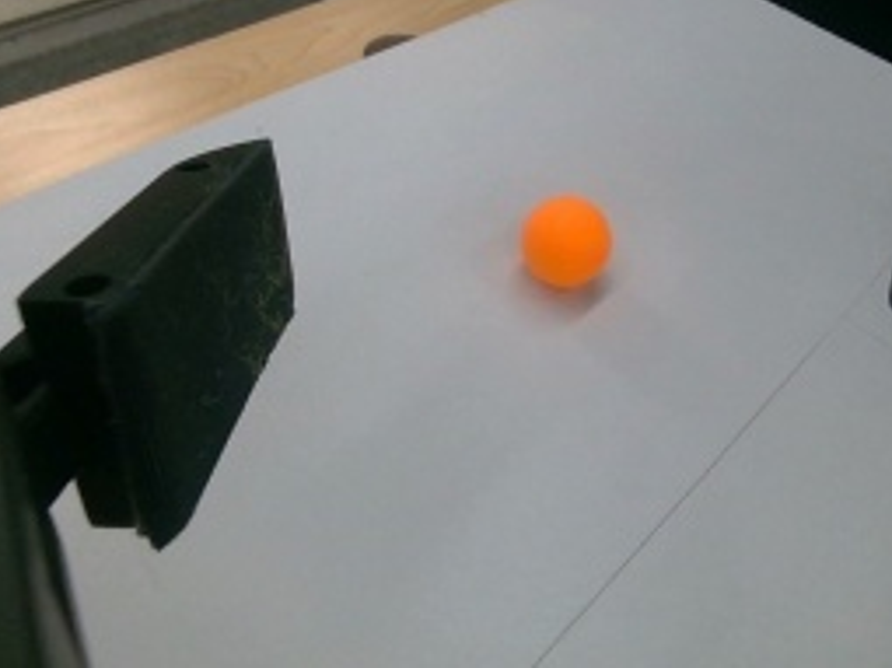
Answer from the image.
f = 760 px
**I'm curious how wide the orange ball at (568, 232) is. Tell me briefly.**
I'd put it at 37 millimetres.

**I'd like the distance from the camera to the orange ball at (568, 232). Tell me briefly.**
Around 319 millimetres.

